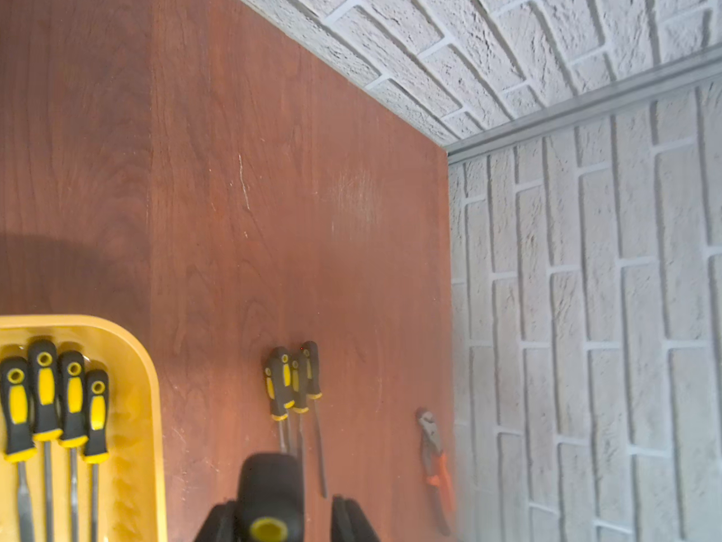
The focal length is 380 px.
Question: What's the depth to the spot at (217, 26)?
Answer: 38.2 centimeters

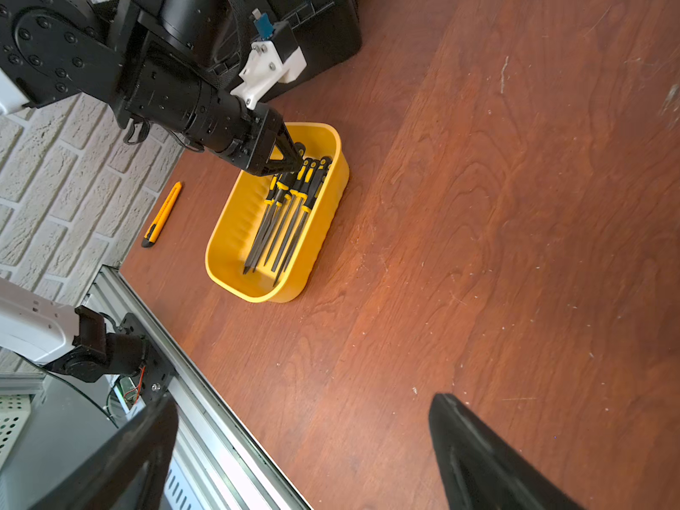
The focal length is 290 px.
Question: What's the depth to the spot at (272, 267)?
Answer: 42.4 centimeters

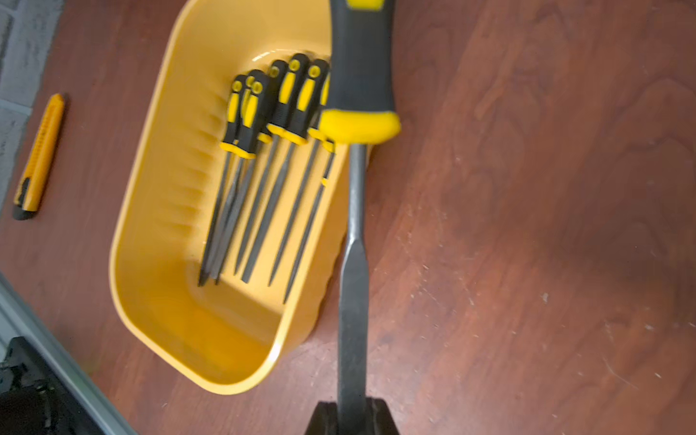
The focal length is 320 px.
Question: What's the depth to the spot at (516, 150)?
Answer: 20.2 centimeters

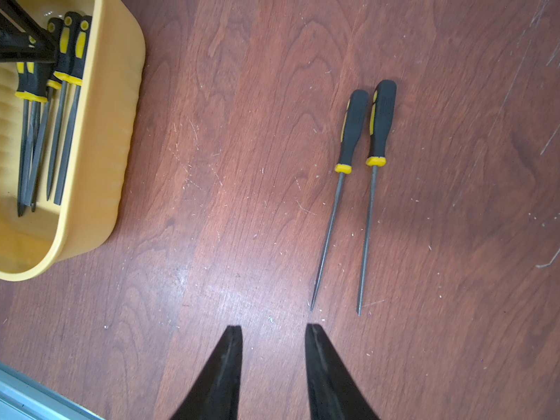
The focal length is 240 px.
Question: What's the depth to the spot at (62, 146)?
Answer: 23.6 centimeters

